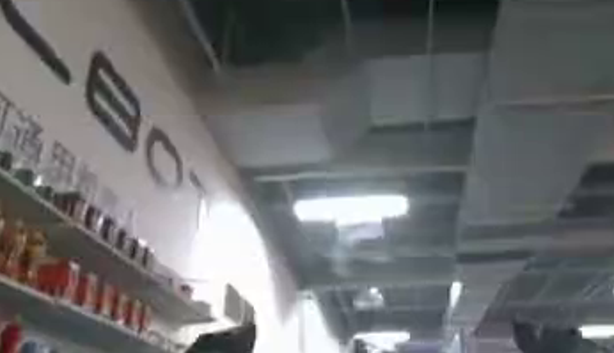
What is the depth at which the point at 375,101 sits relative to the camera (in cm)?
514.2

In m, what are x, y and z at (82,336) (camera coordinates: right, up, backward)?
(-1.016, -0.730, -2.759)

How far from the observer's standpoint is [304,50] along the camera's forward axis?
197.97 inches

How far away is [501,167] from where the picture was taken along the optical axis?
5.33 meters

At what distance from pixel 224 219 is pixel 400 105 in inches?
76.97

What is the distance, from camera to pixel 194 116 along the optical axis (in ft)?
16.50

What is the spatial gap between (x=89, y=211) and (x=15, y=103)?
57.9 centimetres

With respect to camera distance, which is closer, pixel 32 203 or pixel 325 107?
pixel 32 203

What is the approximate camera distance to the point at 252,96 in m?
4.98

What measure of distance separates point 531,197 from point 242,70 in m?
3.13

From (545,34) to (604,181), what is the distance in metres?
3.09

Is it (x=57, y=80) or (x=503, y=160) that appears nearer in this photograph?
(x=57, y=80)

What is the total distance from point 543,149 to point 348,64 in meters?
1.83

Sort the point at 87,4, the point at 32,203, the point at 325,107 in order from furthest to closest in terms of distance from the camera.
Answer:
1. the point at 325,107
2. the point at 87,4
3. the point at 32,203

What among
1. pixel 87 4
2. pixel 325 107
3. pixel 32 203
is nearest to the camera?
pixel 32 203

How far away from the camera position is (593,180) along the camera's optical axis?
6.05 m

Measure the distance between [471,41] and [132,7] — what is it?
2.42 metres

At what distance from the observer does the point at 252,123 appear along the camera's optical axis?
17.023 ft

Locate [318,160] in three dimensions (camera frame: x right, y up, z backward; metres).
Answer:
(0.128, 0.152, -5.750)

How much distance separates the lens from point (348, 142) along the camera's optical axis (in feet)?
18.82

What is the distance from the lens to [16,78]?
2.78 meters

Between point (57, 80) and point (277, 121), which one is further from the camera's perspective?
point (277, 121)

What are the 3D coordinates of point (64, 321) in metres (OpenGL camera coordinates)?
(-1.002, -0.608, -2.527)
